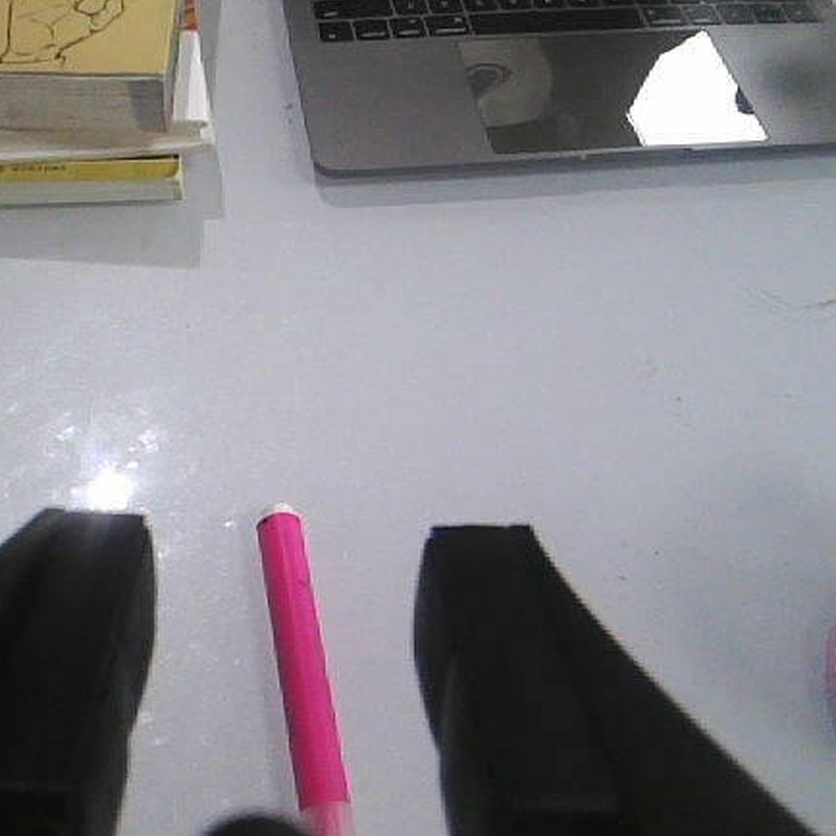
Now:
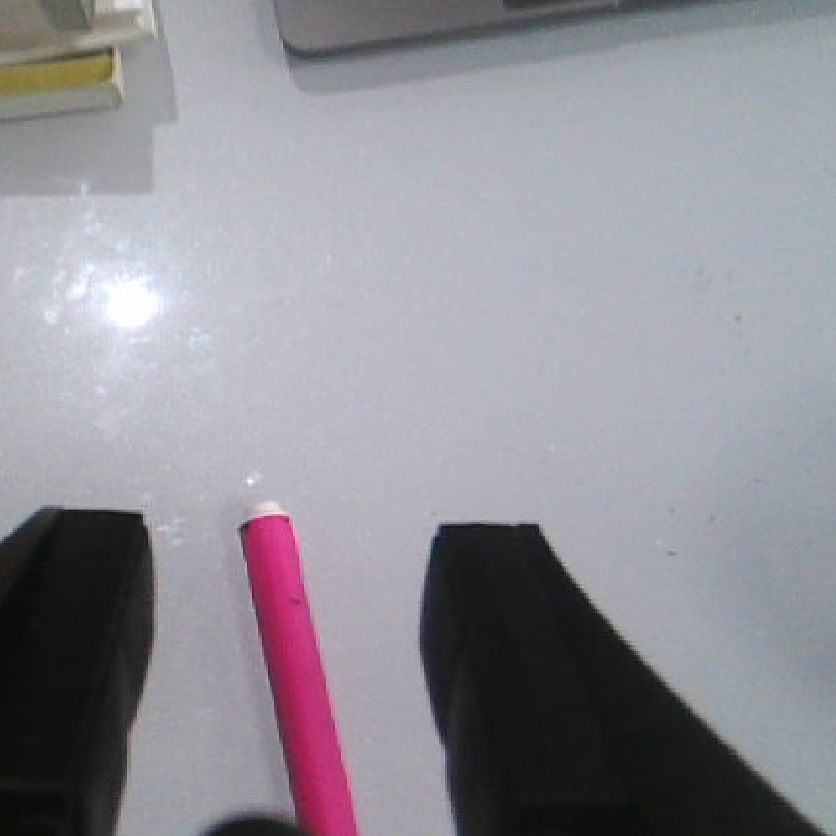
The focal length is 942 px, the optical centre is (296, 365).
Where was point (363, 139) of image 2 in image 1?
[375, 241]
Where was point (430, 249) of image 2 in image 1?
[427, 327]
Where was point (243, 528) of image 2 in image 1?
[260, 525]
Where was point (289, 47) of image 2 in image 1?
[319, 167]
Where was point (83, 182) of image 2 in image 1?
[143, 256]
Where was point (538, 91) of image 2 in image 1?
[518, 217]
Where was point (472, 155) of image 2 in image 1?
[464, 259]
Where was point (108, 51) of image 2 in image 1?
[174, 155]
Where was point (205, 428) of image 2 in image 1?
[230, 450]
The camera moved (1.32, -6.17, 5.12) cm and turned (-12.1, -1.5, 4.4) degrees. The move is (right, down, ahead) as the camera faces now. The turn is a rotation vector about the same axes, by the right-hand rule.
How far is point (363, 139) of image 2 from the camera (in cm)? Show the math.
Match in image 1: (375, 241)
Lens distortion: small
With the camera's turn undone = (375, 241) rotated by (12.1, 1.5, -4.4) degrees = (387, 22)
Shift in y = 22 − 139 = -117 px
Pixels from centre = 22 − 365 = -343 px
Depth = (focal length × move down − pixels from centre × move ahead) / shift = (942 × (-6.17) − (-343) × 5.12) / (-117) = (-5812.14 − (-1756.16)) / (-117) = -4055.98 / (-117) = 34.7 cm
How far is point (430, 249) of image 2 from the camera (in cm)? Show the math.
Match in image 1: (427, 327)
Lens distortion: small
With the camera's turn undone = (427, 327) rotated by (12.1, 1.5, -4.4) degrees = (446, 111)
Shift in y = 111 − 249 = -138 px
Pixels from centre = 111 − 365 = -254 px
Depth = (focal length × move down − pixels from centre × move ahead) / shift = (942 × (-6.17) − (-254) × 5.12) / (-138) = (-5812.14 − (-1300.48)) / (-138) = -4511.66 / (-138) = 32.7 cm
